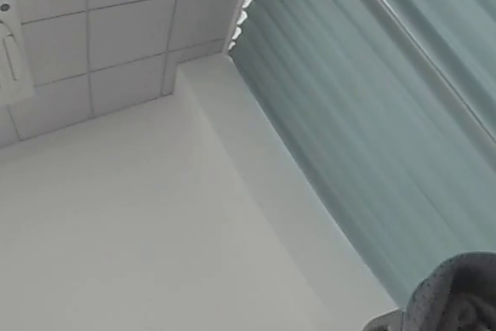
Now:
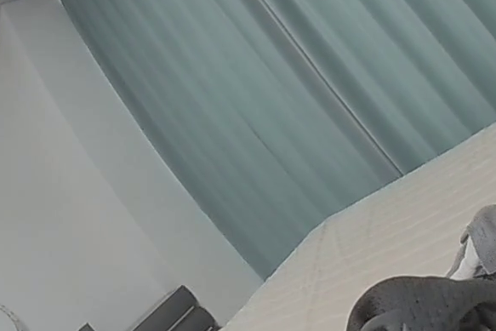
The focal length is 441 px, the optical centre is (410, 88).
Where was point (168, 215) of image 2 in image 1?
[330, 266]
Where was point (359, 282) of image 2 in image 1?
out of view
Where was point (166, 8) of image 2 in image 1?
[333, 68]
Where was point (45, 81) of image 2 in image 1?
[218, 134]
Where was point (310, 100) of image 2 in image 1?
[478, 160]
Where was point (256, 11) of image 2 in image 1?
[423, 71]
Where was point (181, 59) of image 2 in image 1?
[349, 116]
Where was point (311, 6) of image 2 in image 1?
[479, 65]
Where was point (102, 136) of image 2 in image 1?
[271, 187]
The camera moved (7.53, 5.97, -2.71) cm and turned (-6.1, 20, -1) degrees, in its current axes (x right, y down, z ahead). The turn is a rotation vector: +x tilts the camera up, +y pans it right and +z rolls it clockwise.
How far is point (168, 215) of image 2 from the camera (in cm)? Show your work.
Match in image 1: (330, 266)
Lens distortion: too large to triangulate
Estimated depth ≈ 276.4 cm
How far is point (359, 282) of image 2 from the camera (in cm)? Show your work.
Match in image 1: out of view, so can't triangulate
Estimated depth ≈ 103.6 cm
